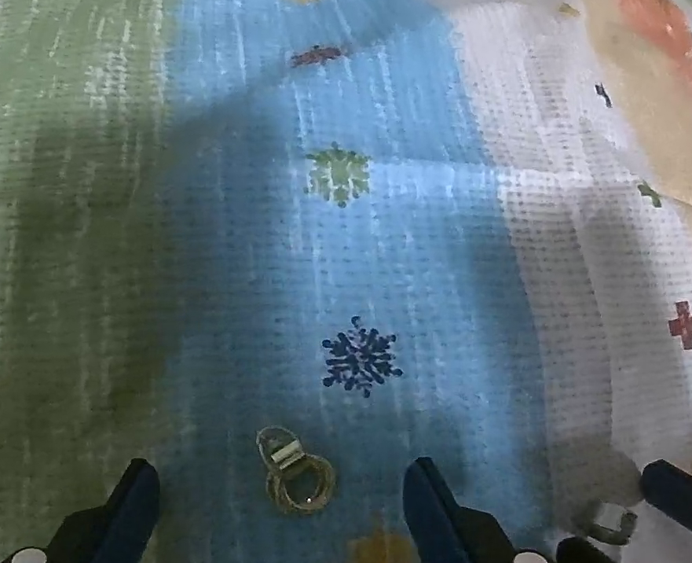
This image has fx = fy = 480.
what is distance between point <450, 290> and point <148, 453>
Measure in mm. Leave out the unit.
101
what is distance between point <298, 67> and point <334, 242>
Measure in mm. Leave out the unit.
74
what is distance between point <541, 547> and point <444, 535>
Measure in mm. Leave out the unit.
67
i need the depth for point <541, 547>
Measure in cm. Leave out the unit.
12.7
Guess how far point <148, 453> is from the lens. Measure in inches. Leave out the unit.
4.5
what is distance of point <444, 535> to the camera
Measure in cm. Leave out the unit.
8.6
